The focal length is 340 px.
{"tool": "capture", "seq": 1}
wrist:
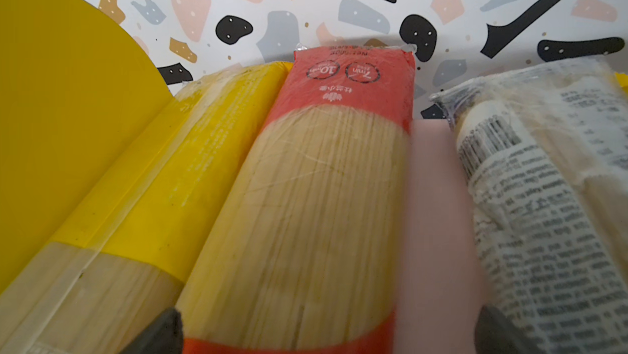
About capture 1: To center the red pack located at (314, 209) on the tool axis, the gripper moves 4mm left and 3mm up.
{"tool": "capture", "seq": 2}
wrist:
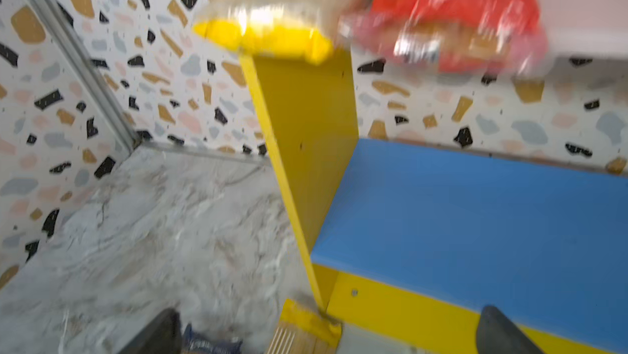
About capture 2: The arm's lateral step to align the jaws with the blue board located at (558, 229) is 253mm right.
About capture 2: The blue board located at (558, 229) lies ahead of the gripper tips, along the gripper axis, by 219mm.
